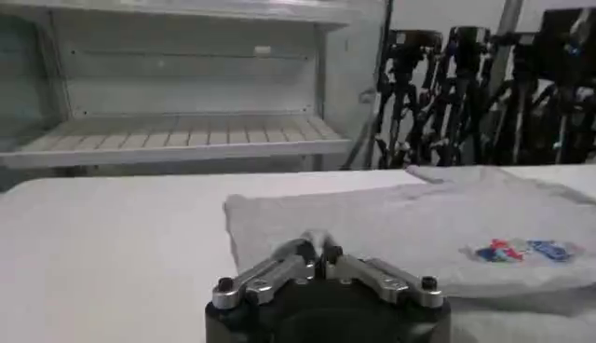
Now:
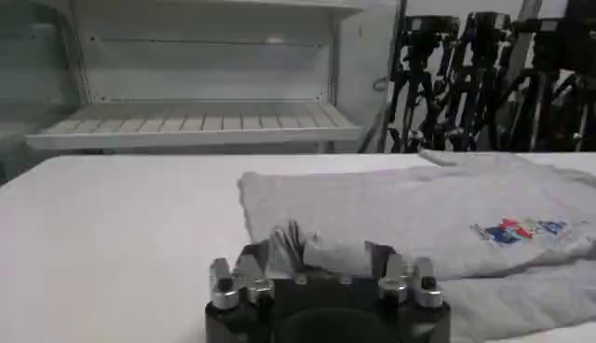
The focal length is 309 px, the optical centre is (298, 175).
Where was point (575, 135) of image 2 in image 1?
[554, 145]
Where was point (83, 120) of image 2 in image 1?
[62, 136]
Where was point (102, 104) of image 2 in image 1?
[84, 119]
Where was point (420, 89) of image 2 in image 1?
[406, 102]
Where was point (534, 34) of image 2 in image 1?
[512, 47]
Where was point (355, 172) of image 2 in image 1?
[343, 192]
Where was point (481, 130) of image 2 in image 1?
[466, 140]
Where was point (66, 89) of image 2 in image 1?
[45, 103]
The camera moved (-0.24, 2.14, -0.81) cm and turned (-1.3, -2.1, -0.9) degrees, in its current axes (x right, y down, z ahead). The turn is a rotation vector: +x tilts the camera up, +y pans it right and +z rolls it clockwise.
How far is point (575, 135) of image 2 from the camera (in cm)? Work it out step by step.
In image 1: (554, 145)
Lens distortion: small
With the camera's turn undone = (554, 145) rotated by (1.3, 2.1, 0.9) degrees = (575, 141)
Shift in y = 141 - 135 = 6 px, too small to triangulate
Depth by eye: about 112.0 cm
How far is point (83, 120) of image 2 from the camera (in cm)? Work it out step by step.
In image 1: (62, 136)
Lens distortion: small
With the camera's turn undone = (62, 136) rotated by (1.3, 2.1, 0.9) degrees = (79, 126)
Shift in y = 126 - 120 = 6 px, too small to triangulate
Depth by eye: about 91.7 cm
